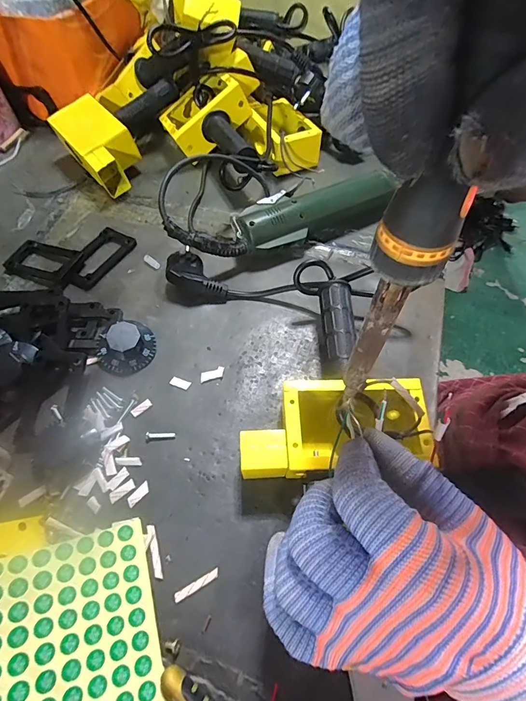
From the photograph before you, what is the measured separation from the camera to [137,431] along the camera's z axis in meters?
0.296

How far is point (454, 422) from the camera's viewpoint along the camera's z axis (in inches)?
13.96

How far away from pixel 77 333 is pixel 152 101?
323 millimetres

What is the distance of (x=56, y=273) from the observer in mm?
380

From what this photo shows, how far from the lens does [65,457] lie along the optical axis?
0.930 feet

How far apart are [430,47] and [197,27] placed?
1.541ft

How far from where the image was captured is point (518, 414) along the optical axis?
34.3cm

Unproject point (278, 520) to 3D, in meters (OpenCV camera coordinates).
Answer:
(0.011, 0.119, 0.263)

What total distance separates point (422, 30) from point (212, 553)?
276mm

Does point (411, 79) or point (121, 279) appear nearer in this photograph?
point (411, 79)

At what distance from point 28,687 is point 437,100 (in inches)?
11.88

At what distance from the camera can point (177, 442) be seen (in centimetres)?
29.2

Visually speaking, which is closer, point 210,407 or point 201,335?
point 210,407

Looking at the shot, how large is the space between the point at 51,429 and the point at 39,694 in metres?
0.160

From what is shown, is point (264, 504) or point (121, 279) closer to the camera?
point (264, 504)

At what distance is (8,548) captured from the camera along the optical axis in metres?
0.231

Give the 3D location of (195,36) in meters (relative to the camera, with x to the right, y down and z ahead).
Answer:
(-0.073, -0.341, 0.409)

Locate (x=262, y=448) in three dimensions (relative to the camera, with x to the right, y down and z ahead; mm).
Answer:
(0, 65, 248)

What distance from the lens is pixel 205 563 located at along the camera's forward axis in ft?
0.819

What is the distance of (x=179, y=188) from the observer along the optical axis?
0.462 meters

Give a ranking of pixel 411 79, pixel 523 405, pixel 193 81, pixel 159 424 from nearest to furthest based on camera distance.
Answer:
pixel 411 79 < pixel 159 424 < pixel 523 405 < pixel 193 81

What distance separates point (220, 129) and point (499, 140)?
42.8 cm

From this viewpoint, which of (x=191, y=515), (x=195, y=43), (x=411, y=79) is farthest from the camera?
(x=195, y=43)
